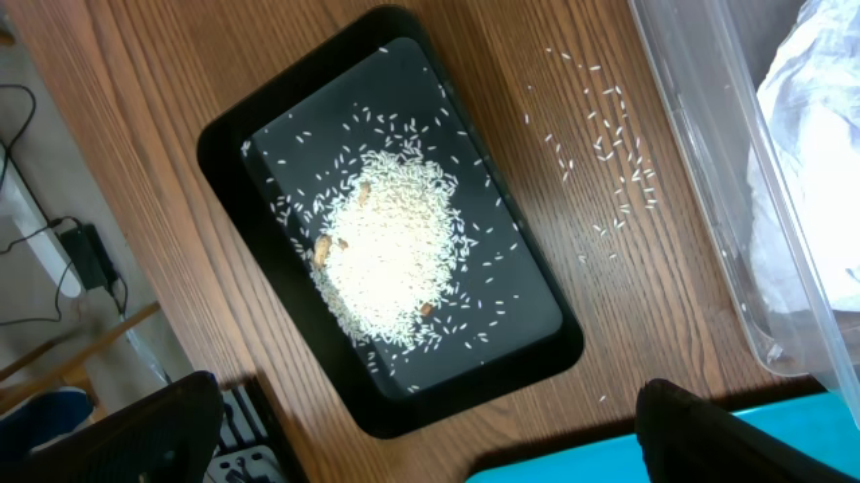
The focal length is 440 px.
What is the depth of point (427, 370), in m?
0.363
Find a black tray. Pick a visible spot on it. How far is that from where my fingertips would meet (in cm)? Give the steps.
Where the fingertips would meet: at (427, 397), depth ≈ 9.5 cm
Black tray: at (356, 79), depth ≈ 31.9 cm
Ahead = object depth - fingertip depth = 31.9 - 9.5 = 22.4 cm
Right of the fingertips ≈ -5.4 cm
Down from the fingertips ≈ -15.3 cm
Distance = √(ahead² + right² + down²) = √(22.4² + (-5.4)² + (-15.3)²) = 27.7 cm
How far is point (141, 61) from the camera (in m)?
0.348
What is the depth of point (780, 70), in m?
0.254
